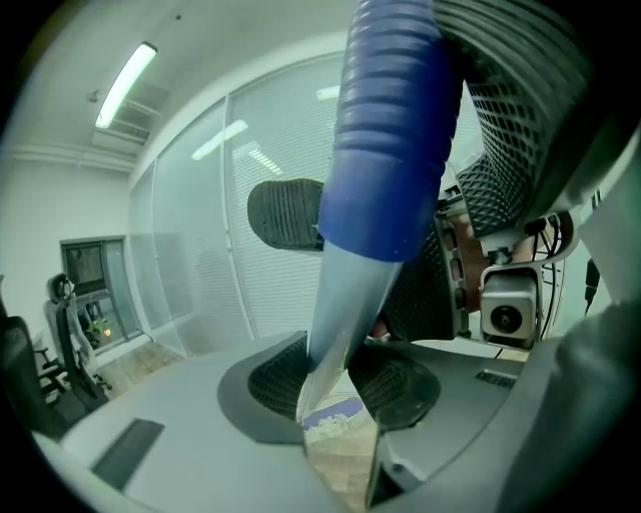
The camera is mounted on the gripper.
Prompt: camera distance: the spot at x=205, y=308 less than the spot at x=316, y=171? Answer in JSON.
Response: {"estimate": false}

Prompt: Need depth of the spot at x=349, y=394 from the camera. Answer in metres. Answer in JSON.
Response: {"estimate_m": 0.721}

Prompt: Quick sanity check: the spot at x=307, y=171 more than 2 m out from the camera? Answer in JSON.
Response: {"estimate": false}

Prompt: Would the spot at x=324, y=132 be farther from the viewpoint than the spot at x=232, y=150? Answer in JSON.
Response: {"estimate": false}

